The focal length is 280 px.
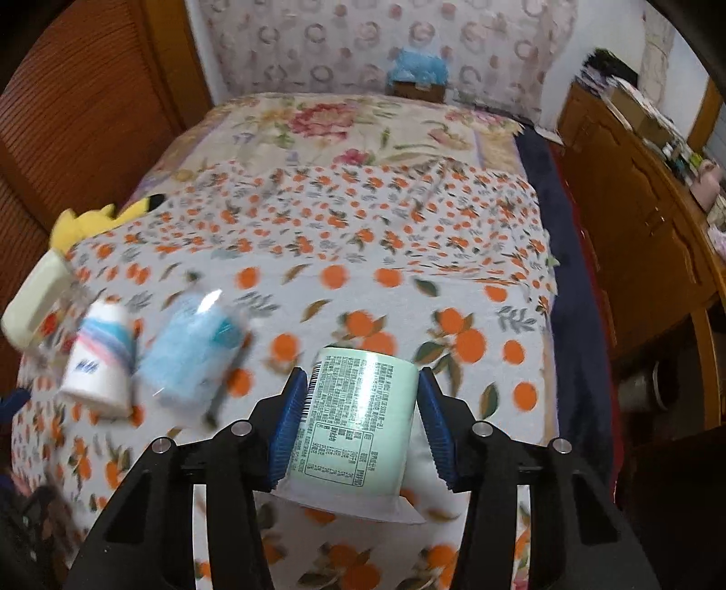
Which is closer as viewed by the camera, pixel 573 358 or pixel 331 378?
pixel 331 378

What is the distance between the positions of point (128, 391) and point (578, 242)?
0.914 meters

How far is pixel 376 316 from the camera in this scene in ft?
0.666

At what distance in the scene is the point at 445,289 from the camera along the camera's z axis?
21.2 centimetres

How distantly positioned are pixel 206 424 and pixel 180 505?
140mm

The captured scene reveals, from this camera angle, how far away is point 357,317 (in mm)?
203

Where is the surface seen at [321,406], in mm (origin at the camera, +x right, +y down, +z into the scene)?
(-15, 37, 97)

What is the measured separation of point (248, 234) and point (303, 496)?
0.593m

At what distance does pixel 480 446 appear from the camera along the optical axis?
0.069 metres

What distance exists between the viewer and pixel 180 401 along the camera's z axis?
0.437 feet

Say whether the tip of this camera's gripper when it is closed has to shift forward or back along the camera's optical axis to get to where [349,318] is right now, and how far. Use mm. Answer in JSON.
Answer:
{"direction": "forward", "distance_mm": 73}

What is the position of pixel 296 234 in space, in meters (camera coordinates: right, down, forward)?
(-0.140, -0.156, 0.581)

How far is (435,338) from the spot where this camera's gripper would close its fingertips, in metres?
0.084

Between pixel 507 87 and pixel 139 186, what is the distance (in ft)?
6.451

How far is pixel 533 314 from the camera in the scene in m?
0.199

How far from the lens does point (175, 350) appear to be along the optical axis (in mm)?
138

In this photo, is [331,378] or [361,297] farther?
[361,297]

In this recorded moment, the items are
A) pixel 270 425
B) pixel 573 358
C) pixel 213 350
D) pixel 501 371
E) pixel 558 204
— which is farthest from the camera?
pixel 558 204

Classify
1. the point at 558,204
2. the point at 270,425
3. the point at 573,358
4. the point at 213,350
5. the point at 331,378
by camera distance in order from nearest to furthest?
the point at 270,425
the point at 331,378
the point at 213,350
the point at 573,358
the point at 558,204

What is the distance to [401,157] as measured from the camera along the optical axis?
2.353 feet

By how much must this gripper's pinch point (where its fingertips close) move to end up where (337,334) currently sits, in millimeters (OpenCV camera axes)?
(-18, -16, 68)

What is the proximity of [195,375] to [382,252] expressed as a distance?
0.447 metres

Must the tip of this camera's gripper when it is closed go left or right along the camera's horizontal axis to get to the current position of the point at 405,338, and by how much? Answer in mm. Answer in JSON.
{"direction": "right", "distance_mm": 30}

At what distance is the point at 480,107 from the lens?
1.336m

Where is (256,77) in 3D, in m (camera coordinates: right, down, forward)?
(-0.750, -1.626, 1.376)

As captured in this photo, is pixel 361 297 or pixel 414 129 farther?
pixel 414 129

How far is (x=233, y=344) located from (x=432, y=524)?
0.176 metres
